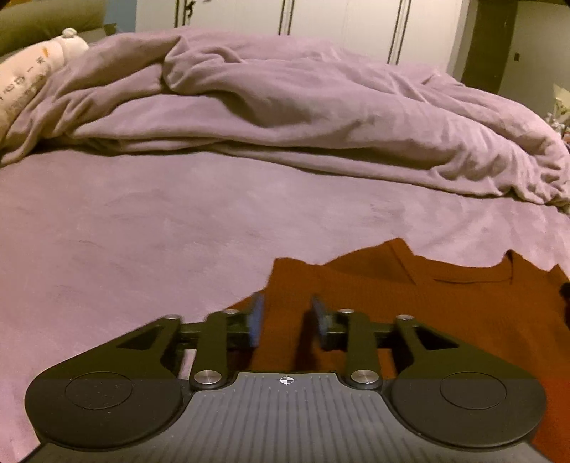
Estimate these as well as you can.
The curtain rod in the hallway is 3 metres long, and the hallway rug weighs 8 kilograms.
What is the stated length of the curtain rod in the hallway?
3 metres

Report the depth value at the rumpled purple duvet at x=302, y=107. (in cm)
34.3 centimeters from the camera.

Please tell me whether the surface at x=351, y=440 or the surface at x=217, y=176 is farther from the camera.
It's the surface at x=217, y=176.

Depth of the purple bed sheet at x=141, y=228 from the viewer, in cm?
It's 23.7 centimeters away.

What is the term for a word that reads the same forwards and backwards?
A palindrome

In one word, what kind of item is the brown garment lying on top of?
Sheet

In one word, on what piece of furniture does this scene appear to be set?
Bed

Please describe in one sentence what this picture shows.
A brown garment lies spread out in front of a black two-fingered gripper, with a rumpled, pale purple cover bunched up behind it.

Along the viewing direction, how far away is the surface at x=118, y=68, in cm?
The camera is 34.2 centimeters from the surface at x=118, y=68.

